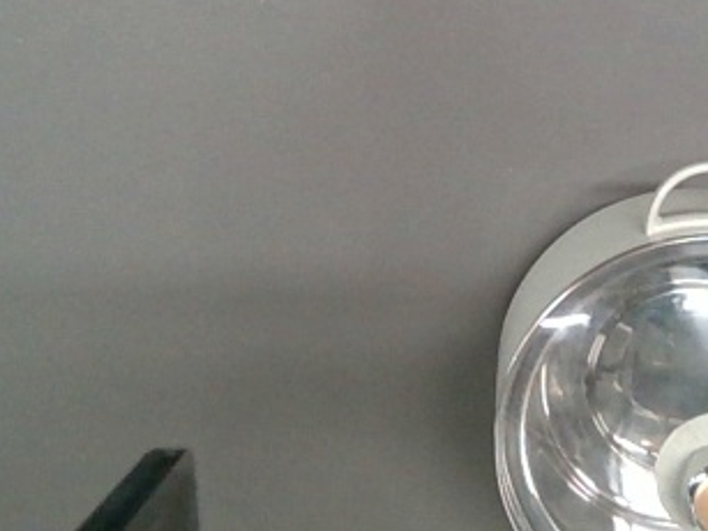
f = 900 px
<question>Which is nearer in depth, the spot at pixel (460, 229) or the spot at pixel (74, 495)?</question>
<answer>the spot at pixel (460, 229)</answer>
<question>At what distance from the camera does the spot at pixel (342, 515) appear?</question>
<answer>685 mm</answer>
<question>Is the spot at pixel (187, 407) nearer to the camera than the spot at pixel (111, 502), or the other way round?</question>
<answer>the spot at pixel (111, 502)</answer>
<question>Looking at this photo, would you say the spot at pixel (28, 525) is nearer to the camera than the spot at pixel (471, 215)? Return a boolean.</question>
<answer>false</answer>
